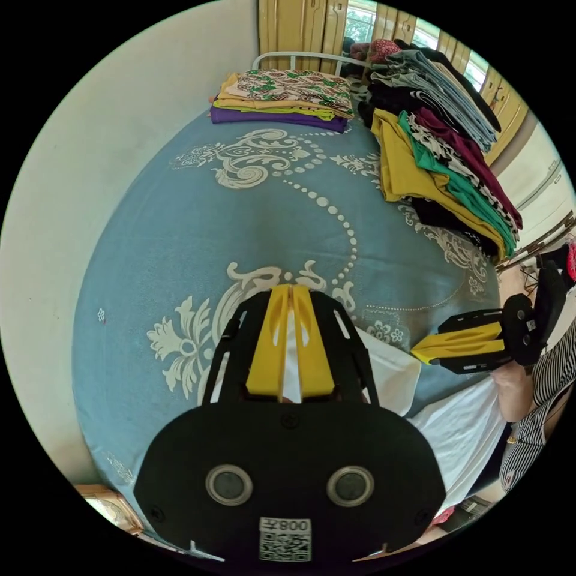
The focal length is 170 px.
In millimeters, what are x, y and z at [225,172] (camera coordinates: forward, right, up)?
(342, -160, 300)

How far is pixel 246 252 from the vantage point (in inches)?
11.54

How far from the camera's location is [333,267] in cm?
29.2

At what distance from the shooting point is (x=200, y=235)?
29.8cm

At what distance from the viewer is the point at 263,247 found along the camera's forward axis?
296mm

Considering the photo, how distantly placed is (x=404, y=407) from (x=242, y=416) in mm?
329

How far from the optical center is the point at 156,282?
271 millimetres

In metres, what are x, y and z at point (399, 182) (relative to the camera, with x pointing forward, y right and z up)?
(0.276, 0.242, 0.240)

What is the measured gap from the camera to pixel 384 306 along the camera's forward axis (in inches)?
10.89

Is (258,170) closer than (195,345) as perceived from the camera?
No

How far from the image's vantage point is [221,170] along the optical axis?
0.343 m

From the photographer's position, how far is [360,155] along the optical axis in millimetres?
374

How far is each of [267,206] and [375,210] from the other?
240 mm

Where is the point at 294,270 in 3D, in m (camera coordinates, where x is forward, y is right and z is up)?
(0.288, 0.009, 0.037)

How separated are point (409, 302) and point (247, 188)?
0.416m

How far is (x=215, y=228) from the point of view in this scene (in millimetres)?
302

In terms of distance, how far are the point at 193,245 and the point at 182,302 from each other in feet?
0.368

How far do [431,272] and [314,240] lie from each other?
0.903 feet

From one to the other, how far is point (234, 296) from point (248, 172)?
0.306 meters
